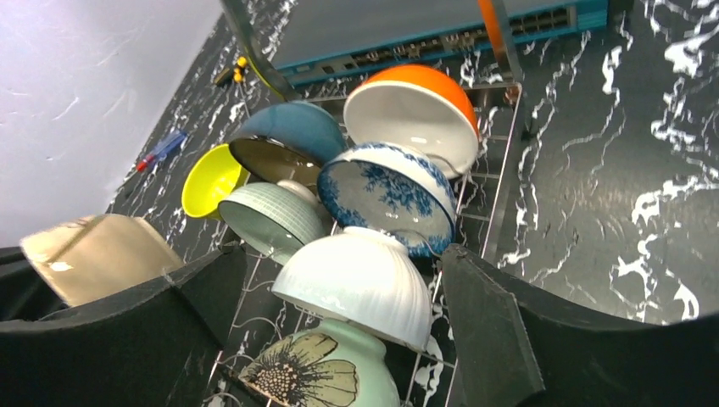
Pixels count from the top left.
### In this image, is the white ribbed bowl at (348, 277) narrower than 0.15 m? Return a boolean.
True

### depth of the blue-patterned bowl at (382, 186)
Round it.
~0.34 m

